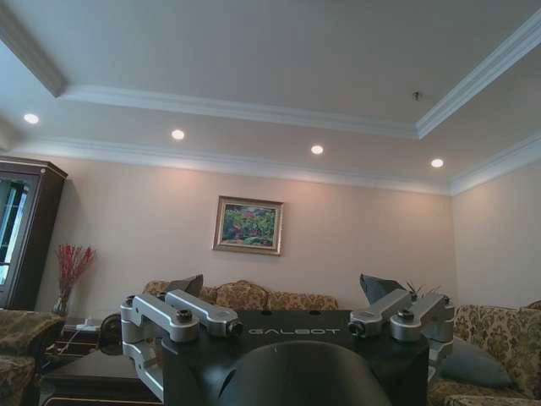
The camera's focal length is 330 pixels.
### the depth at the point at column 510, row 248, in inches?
That's 129.5 in.

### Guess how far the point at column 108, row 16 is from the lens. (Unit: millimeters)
Roughly 2195 mm from the viewpoint.

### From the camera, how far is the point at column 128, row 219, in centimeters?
Around 381.1 cm.

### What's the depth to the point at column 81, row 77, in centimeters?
About 291.3 cm from the camera.

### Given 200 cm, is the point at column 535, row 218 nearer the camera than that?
No

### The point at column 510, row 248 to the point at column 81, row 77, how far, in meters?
That's roughly 4.402 m.

